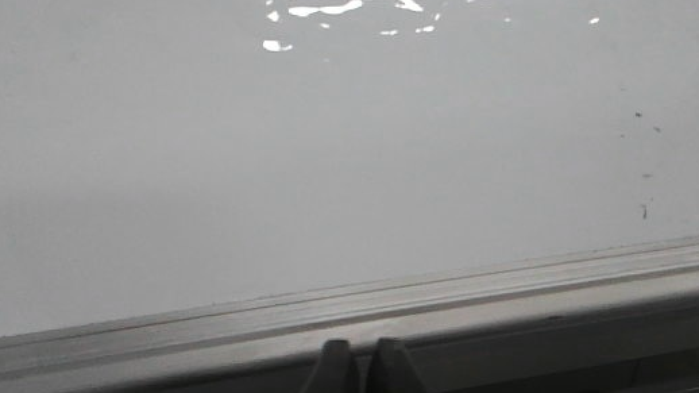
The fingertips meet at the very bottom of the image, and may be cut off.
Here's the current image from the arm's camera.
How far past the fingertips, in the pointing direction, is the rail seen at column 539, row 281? Close to 0.09 m.
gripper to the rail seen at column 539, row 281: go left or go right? Easy: right.
